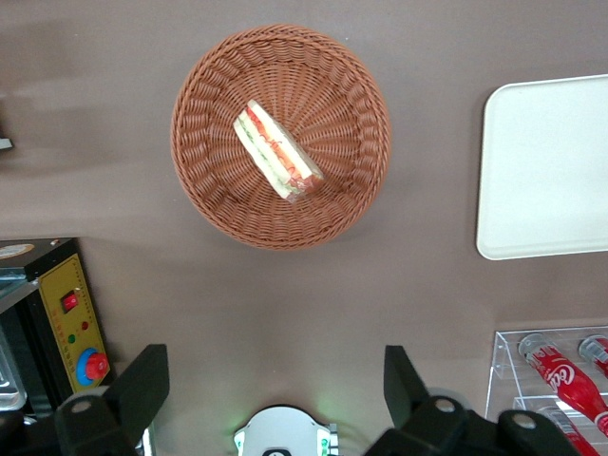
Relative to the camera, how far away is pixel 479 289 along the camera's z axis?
619 mm

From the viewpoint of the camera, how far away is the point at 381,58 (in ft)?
1.643

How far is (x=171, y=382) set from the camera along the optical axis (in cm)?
69.1

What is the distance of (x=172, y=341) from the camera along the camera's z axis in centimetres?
66.0

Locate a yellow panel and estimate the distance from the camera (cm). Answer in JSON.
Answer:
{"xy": [71, 323], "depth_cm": 56.3}

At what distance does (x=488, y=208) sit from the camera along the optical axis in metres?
0.569

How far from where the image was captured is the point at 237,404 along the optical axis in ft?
2.322

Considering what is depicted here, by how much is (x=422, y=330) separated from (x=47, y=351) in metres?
0.585

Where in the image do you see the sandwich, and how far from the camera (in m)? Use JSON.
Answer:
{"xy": [276, 151], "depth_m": 0.449}

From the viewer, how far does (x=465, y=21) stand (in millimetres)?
485

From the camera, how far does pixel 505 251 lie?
0.591 meters

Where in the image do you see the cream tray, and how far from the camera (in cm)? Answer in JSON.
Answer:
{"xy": [547, 171], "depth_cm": 54.9}

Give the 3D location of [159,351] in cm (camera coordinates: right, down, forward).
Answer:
(-5.6, 4.5, 14.0)

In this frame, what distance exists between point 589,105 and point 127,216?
0.701m

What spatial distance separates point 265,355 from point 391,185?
0.375m

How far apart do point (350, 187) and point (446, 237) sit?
182mm

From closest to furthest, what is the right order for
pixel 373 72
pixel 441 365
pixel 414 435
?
1. pixel 414 435
2. pixel 373 72
3. pixel 441 365

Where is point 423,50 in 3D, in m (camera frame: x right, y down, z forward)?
(0.158, -0.247, 0.497)

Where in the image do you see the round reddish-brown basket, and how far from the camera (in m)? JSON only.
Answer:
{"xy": [218, 199], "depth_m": 0.539}

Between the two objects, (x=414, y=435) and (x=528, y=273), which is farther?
(x=528, y=273)

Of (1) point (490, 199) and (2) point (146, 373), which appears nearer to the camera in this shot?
(2) point (146, 373)
